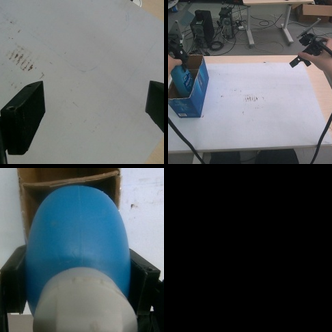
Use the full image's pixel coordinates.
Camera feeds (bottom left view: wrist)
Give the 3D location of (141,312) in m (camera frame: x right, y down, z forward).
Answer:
(0.031, 0.033, 0.084)

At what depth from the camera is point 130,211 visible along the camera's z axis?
0.325 meters

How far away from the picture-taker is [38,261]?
0.240 ft

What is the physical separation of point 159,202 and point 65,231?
0.312 meters

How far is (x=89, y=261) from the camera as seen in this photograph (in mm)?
71

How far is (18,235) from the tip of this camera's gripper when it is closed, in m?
0.256

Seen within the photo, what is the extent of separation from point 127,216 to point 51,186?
8.62 inches

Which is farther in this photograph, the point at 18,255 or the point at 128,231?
the point at 128,231

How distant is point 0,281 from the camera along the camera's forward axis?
0.216ft

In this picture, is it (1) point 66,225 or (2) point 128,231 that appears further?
(2) point 128,231

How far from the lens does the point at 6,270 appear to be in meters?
0.067

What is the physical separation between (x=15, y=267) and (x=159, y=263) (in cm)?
36.0

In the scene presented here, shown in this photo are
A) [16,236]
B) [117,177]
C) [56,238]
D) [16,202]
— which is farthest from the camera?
[16,236]

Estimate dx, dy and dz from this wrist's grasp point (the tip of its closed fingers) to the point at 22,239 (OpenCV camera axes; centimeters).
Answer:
(-12.9, -3.2, 21.4)

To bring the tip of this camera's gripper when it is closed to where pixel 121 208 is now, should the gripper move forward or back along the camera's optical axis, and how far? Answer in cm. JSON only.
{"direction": "forward", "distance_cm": 20.8}

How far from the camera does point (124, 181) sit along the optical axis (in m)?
0.307

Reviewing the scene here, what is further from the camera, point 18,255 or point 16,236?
point 16,236

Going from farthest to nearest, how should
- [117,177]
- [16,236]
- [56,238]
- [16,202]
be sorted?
[16,236], [16,202], [117,177], [56,238]

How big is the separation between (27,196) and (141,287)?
5.33 inches

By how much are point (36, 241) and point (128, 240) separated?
29.4cm

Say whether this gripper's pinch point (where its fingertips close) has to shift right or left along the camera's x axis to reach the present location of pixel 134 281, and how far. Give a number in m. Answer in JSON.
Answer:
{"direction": "right", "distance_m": 0.038}

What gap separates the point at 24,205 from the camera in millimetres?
145

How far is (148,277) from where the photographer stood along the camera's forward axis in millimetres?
79

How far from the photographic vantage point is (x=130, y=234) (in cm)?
33.9

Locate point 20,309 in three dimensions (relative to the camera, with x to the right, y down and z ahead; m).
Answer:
(-0.032, 0.032, 0.074)

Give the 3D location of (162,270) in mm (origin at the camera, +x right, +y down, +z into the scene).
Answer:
(180, 48, 372)
